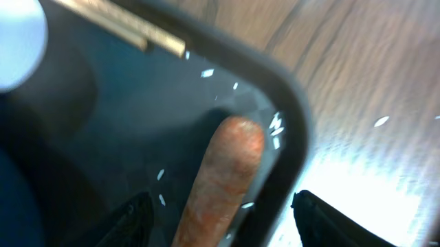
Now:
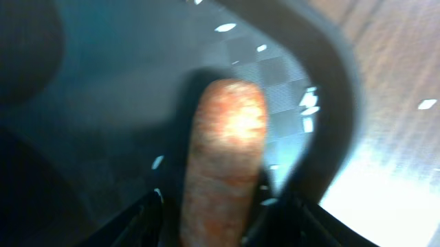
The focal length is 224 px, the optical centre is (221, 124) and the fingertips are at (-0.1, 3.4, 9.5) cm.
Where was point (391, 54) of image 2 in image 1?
[345, 82]
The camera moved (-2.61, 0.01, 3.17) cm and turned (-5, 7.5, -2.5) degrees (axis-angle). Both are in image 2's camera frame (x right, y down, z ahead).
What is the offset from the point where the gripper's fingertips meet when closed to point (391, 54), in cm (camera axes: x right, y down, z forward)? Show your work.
In image 1: (345, 82)
Lens distortion: small
Corrected for the turn = (345, 82) rotated by (5, -7.5, 2.5) degrees = (313, 69)
Disparity in x = 313 - 391 = -78 px
Pixels from centre = 313 - 221 = 92 px
Depth = (focal length · move right - pixels from centre · move ahead) / disparity = (224 · (-2.61) - 92 · 3.17) / (-78) = (-584.64 - 291.64) / (-78) = -876.28 / (-78) = 11.2 cm
Right of the camera = (x - centre x) · depth / focal length = (391 - 221) · 11.2 / 224 = 8.5 cm
Down from the camera = (y - centre y) · depth / focal length = (54 - 124) · 11.2 / 224 = -3.5 cm
From the fingertips = (right, down, depth) - fingertips = (8.5, -3.5, 11.2) - (-0.1, 3.4, 9.5) = (8.6, -6.9, 1.7) cm
Between the fingers? no
